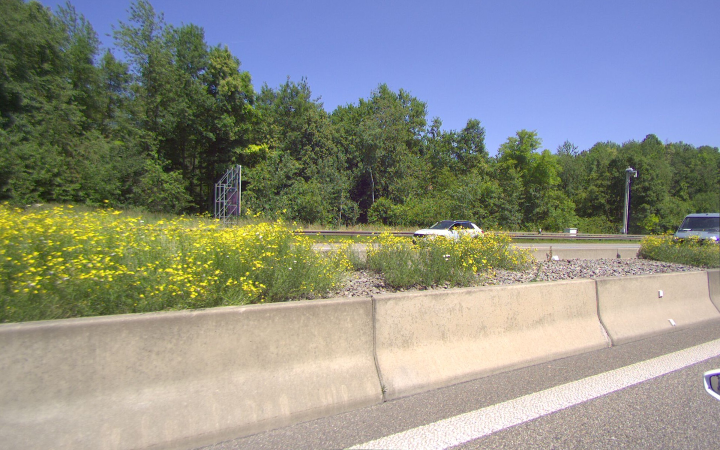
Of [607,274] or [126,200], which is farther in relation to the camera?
[126,200]

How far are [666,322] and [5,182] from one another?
30.8 meters

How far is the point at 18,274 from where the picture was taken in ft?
8.70

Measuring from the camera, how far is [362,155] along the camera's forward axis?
38.5 meters

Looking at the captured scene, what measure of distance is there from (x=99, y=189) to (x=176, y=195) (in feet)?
17.6

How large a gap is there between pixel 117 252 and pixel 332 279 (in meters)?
1.88

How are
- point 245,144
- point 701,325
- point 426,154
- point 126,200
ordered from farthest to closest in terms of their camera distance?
point 426,154 > point 245,144 > point 126,200 > point 701,325

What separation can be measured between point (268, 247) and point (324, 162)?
103 ft

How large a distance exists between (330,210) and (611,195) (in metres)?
45.3

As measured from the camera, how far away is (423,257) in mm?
5034

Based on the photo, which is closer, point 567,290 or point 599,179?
point 567,290

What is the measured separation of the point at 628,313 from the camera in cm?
532

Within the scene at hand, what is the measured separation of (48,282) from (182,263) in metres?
0.80

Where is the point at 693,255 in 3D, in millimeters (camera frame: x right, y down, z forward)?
(7920, 636, 8836)

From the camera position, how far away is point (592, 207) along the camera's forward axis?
56.4 meters

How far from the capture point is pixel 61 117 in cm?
2498

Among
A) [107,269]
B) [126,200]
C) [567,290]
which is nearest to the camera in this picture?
[107,269]

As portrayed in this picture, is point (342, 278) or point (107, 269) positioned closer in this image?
point (107, 269)

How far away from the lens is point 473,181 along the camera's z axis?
39.1 m

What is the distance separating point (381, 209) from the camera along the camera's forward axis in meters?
39.8

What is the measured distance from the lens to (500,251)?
6295mm

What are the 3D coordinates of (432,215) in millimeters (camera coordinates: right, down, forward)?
(6426, -1133, 33991)

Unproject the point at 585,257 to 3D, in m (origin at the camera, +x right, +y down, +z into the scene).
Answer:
(4.98, 0.64, 8.27)
